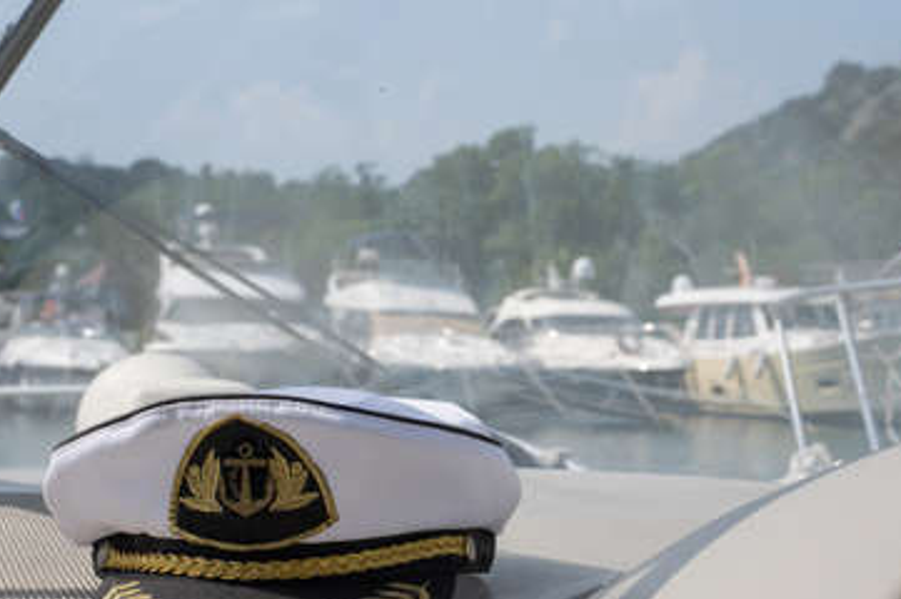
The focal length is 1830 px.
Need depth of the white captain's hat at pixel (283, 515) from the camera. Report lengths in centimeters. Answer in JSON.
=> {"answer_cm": 97.0}
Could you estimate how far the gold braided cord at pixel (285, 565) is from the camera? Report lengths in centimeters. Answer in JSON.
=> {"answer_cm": 96.4}
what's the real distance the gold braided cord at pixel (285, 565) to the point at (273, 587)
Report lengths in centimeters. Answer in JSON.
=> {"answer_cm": 1.5}
